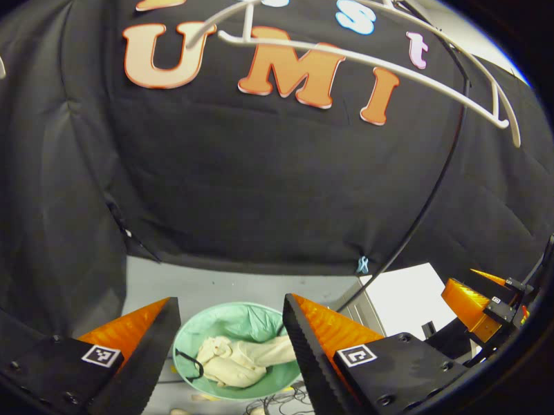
Relative to the camera, the laundry hamper at [232, 318] sits at a depth of 25.5 inches.
Relative to the camera, pixel [362, 270] sits at a depth of 63.8 inches.
Relative to the camera, pixel [196, 92] sits at a depth of 25.5 inches.
Relative to the camera, pixel [308, 181] sits at a depth of 39.2 inches.
Relative to the camera, pixel [333, 281] sits at a depth of 59.6 inches.
Relative to the camera, pixel [380, 248] sits at a depth of 59.9 inches.
Measured in 3D, the distance from the laundry hamper at [232, 318] to pixel [380, 248] is 50.1 inches.
Pixel [132, 184] sits 35.0 inches from the camera.
